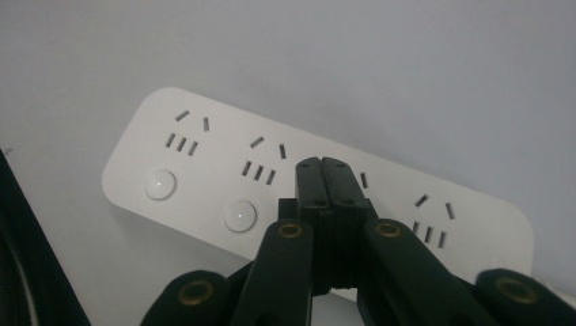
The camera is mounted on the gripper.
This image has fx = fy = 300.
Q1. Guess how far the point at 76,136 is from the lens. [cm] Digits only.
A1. 18.5

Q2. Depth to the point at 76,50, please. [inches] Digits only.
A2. 8.0

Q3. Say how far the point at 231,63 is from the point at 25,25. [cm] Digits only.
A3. 15.4

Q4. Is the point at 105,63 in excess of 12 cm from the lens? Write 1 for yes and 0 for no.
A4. 1

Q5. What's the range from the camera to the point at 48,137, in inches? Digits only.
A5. 7.3

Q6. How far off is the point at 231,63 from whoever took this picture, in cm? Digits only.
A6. 19.9

